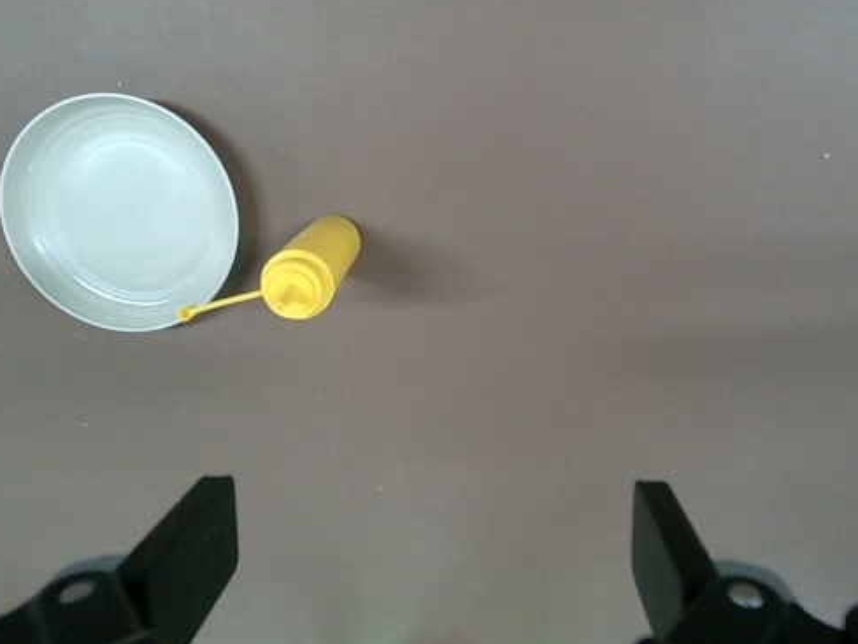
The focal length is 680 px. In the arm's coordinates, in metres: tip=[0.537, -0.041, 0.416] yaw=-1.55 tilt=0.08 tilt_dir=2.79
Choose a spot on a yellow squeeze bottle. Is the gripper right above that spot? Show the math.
Yellow squeeze bottle: pixel (302, 276)
Spot straight below the gripper: (481, 226)
Error right in the picture: about -0.109 m
Error up in the picture: about -0.008 m
Picture right, in the arm's axes = (cos(yaw), sin(yaw)) = (cos(-1.55), sin(-1.55)) = (0.021, -1.000)
Picture up, in the arm's axes = (-sin(yaw), cos(yaw)) = (1.000, 0.021)
Move = error right * picture right + error up * picture up = -0.109 * (0.021, -1.000) + (-0.008) * (1.000, 0.021) = (-0.010, 0.109) m
Goal = tip + move = (0.537, -0.041) + (-0.010, 0.109) = (0.527, 0.068) m
Distance to move = sqrt((-0.010)^2 + 0.109^2) = 0.109 m
Lined up (within 0.02 m)? 0.109 >= 0.02, so no
